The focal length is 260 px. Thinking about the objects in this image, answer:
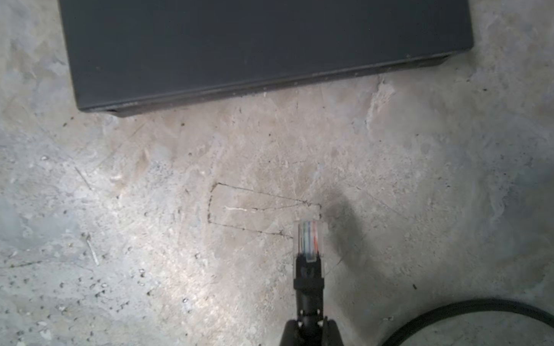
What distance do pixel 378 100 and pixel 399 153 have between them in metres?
0.03

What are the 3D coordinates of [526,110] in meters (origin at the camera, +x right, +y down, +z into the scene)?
(0.128, -0.031, 0.118)

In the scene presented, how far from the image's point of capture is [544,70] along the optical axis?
118mm

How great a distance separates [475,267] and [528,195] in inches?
1.75

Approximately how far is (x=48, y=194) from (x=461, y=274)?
204 mm

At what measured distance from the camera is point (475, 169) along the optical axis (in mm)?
119

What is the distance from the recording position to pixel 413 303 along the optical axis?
12.0cm

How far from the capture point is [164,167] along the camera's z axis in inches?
5.19

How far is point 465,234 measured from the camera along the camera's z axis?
0.12 metres

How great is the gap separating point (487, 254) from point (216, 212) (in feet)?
0.45

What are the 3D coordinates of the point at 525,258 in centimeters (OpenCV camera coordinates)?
(12.9, 4.1, 11.6)

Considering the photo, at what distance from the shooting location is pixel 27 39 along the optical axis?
0.14 meters

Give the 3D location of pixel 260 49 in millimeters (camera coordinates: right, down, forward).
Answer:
(-5, -45, 104)

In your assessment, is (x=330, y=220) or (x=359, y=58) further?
(x=330, y=220)

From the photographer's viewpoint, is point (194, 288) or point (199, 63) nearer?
point (199, 63)

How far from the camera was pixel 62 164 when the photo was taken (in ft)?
0.45

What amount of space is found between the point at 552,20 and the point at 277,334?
205 millimetres

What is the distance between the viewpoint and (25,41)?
139 mm

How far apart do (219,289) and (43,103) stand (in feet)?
0.38

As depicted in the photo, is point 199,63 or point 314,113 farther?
point 314,113

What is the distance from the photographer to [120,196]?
133 mm
